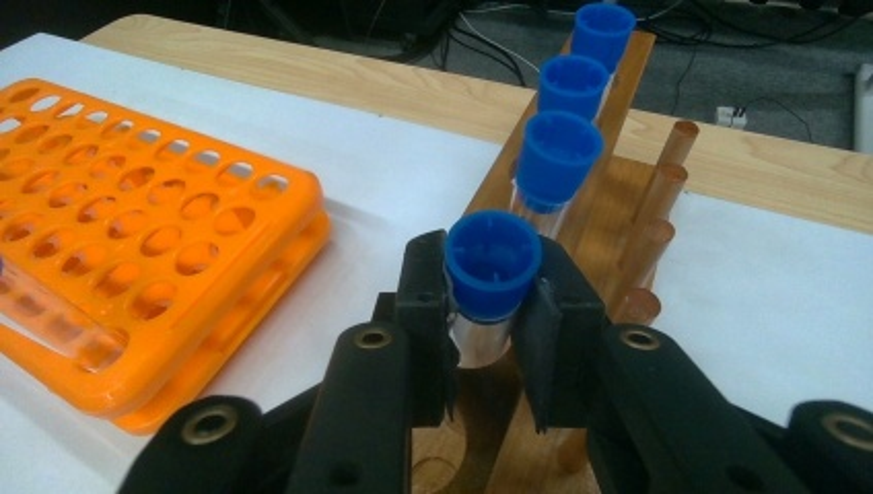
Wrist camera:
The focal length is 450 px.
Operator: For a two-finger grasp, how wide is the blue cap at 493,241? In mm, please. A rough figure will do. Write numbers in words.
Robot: Seventeen millimetres
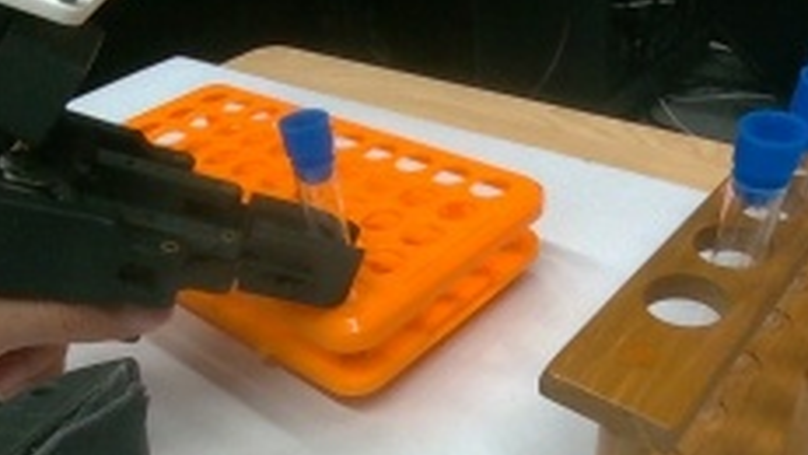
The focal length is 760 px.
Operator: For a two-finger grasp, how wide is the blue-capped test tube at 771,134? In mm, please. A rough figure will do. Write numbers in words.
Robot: Fourteen millimetres
